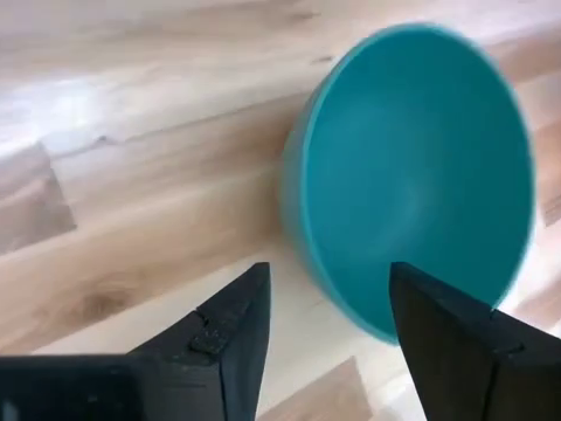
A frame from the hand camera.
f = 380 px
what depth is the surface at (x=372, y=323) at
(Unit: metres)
0.188 metres

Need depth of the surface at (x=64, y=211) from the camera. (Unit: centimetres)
18.5 centimetres

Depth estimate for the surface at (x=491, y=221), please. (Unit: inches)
9.3 inches

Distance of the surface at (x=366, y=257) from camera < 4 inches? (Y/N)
N

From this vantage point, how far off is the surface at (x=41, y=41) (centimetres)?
17.8 centimetres

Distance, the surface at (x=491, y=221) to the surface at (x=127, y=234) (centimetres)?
21.7 centimetres

